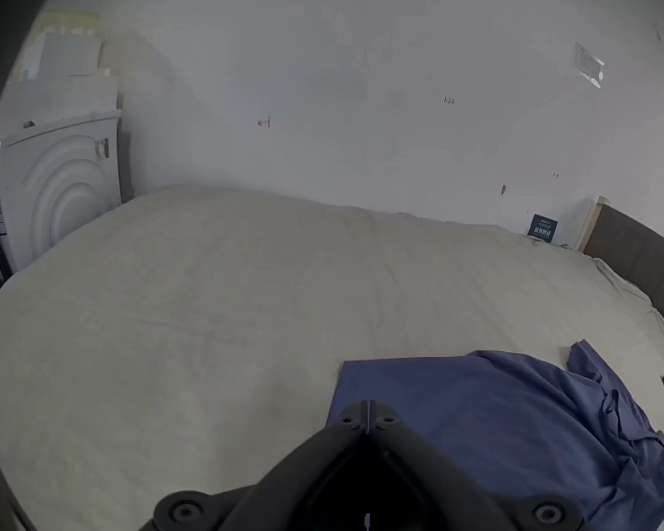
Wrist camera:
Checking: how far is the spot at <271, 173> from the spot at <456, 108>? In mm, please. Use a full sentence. Measured in 3D, the distance from the spot at <271, 173> to the spot at <456, 108> is 733 mm.
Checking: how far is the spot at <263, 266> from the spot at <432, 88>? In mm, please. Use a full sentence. Measured in 3D, the distance from the spot at <263, 266> to the spot at <432, 88> is 859 mm.
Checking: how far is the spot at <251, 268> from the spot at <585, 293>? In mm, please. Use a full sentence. Measured in 3D, the distance from the spot at <251, 268> to the spot at <585, 293> is 901 mm.
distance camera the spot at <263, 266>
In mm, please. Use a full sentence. Seen from the camera, the spot at <263, 266> lies at a depth of 471 mm.
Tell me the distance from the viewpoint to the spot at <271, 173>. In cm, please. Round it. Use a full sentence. The spot at <271, 173> appears at a camera distance of 96 cm.
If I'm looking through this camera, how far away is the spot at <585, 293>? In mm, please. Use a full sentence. From where the picture was taken, the spot at <585, 293> is about 543 mm away.
